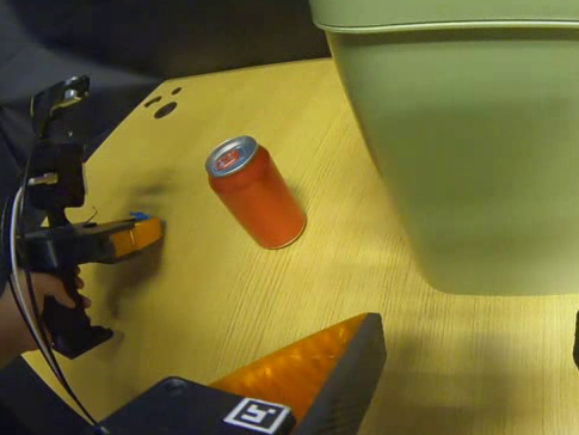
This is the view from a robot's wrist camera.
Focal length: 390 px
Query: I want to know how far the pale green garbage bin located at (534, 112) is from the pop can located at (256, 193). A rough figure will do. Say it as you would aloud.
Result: two hundred fifty-nine millimetres
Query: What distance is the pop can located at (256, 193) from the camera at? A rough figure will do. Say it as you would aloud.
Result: three hundred forty-four millimetres
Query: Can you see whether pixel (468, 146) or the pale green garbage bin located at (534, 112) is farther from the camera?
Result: pixel (468, 146)
